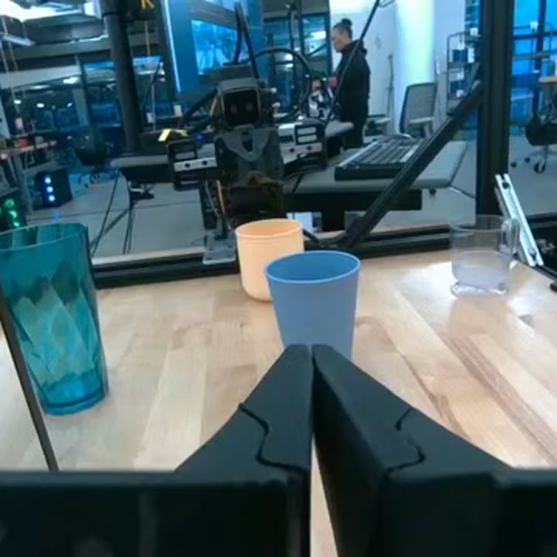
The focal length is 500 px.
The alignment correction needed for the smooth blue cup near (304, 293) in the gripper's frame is 0.020 meters to the right and 0.088 meters down.
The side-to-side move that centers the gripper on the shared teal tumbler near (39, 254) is 0.188 meters to the left.
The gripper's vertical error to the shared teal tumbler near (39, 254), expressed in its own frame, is 0.057 meters down.
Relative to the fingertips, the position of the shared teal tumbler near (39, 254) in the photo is higher.
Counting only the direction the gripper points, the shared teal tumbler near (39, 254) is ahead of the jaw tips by 0.278 meters.
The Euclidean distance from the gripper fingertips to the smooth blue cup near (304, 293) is 0.288 meters.
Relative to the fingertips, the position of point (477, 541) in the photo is lower.
